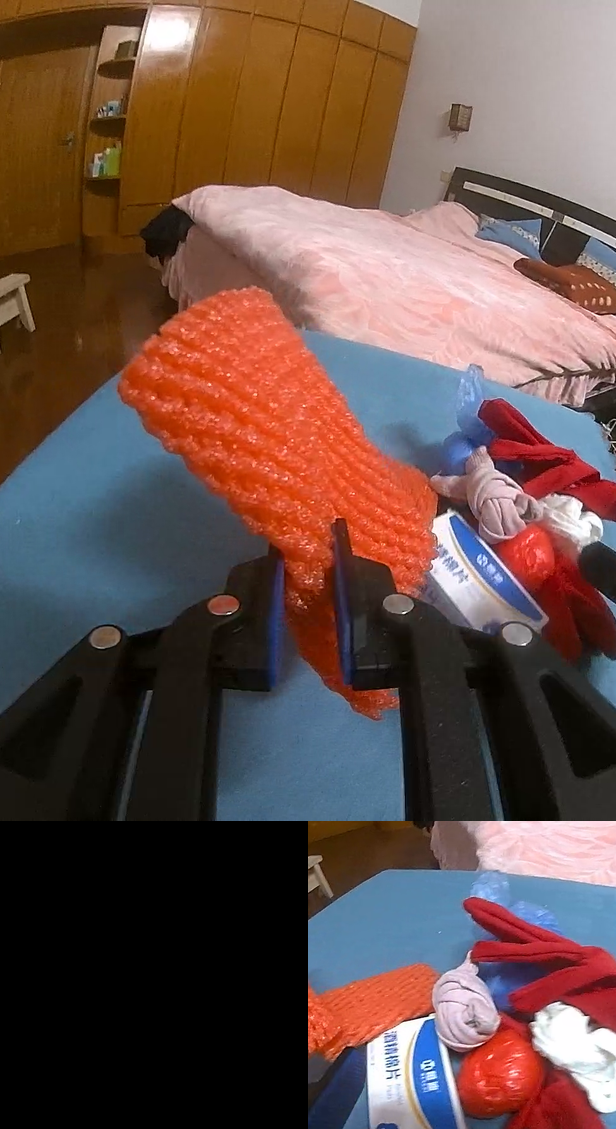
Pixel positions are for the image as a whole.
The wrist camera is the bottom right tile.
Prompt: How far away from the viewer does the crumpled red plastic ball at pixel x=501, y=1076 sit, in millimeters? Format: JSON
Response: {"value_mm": 176}

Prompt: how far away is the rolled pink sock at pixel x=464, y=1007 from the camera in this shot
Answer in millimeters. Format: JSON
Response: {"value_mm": 192}

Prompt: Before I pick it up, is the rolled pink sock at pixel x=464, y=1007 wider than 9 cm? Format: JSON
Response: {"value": false}

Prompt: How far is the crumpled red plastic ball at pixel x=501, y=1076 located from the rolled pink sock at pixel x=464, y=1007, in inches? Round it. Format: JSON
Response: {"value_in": 2}

